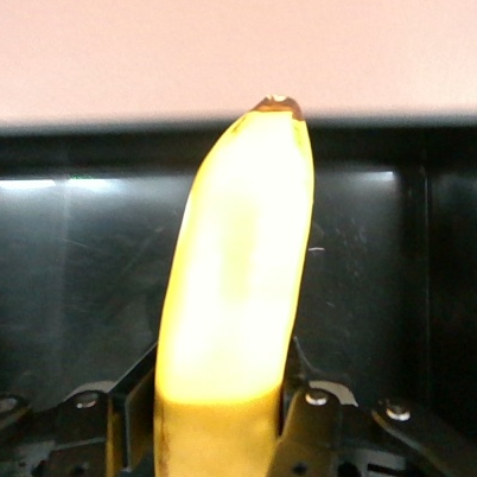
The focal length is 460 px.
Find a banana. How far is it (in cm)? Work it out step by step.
Pixel: (239, 306)
Opposite edges: (168, 283), (297, 302)
Apparent size = sqrt((297 - 168)^2 + (302 - 283)^2) = 130 px
Actual size: about 3.5 cm
Depth = focal length * actual size / apparent size = 460 * 3.5 / 130 = 12.4 cm
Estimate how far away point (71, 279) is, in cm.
25.6
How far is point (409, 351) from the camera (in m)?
0.248
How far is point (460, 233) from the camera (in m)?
0.220
